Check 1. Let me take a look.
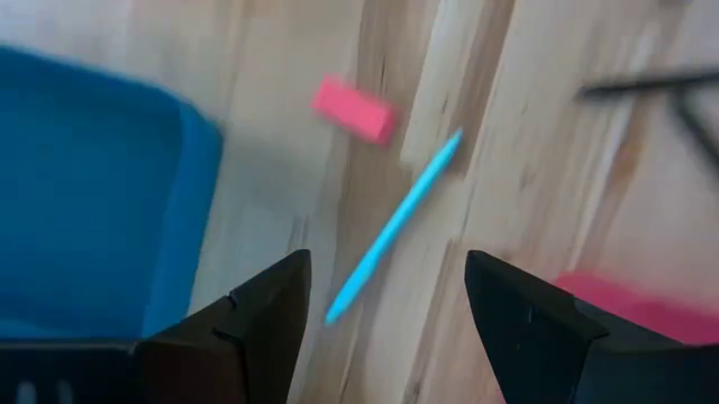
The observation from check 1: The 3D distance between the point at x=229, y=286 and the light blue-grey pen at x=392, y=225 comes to 11.6 centimetres.
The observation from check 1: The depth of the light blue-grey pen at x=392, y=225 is 23.0 centimetres.
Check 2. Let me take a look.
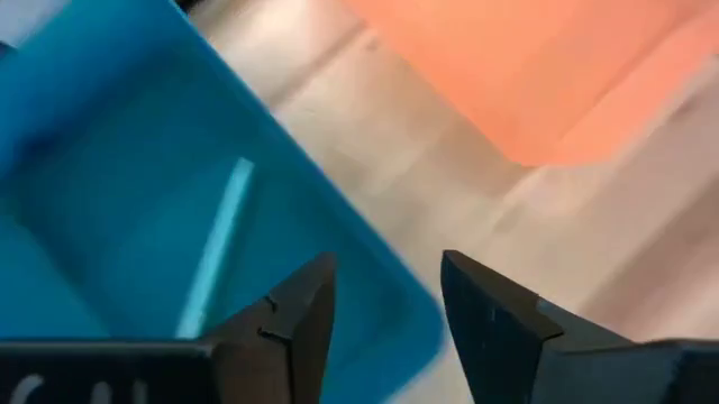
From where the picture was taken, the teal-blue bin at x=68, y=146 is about 24.7 centimetres away.
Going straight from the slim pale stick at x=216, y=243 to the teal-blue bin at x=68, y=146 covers 12.8 centimetres.
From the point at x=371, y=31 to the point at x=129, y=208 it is 20.2 centimetres.
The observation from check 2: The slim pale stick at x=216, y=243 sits 23.1 centimetres from the camera.
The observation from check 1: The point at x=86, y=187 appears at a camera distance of 23.0 centimetres.
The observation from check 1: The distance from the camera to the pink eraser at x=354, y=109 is 22.2 centimetres.
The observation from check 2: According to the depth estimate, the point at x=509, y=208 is 23.0 centimetres from the camera.
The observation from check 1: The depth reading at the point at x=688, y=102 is 22.2 centimetres.
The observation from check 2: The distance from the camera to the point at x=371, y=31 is 24.7 centimetres.
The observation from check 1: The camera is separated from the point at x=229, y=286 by 24.1 centimetres.
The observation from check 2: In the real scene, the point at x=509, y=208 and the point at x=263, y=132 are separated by 16.7 centimetres, point to point.
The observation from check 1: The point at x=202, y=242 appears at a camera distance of 23.7 centimetres.
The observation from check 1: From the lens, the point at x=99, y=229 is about 23.4 centimetres away.
